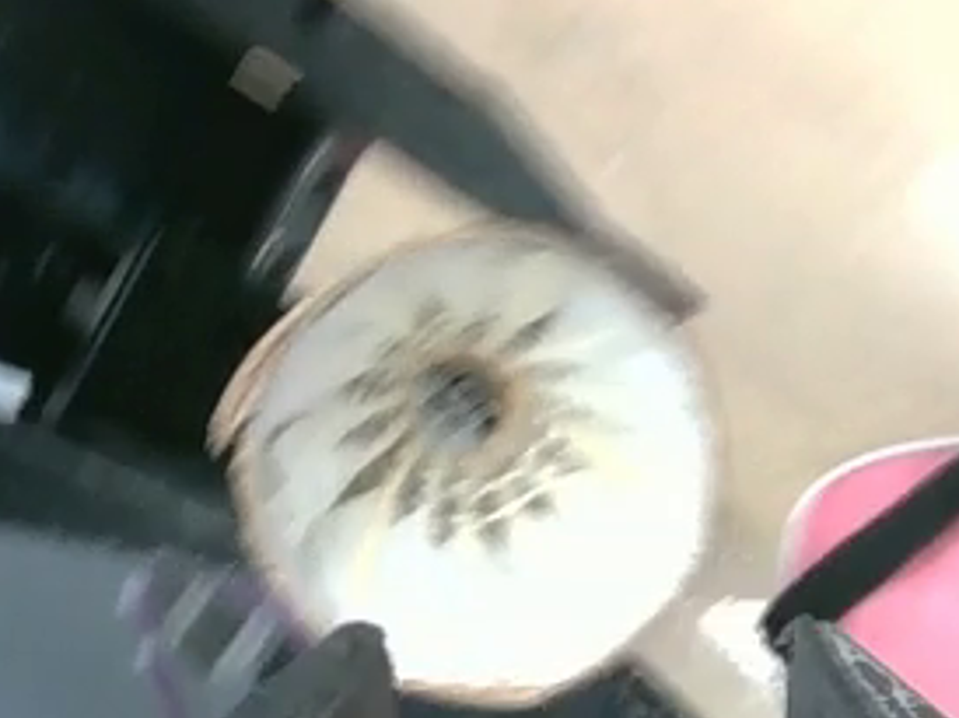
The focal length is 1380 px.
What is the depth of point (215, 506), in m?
0.251
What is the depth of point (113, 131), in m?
0.234
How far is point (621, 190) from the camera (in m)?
0.568
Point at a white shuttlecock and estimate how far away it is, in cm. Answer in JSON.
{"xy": [467, 439], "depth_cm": 20.8}
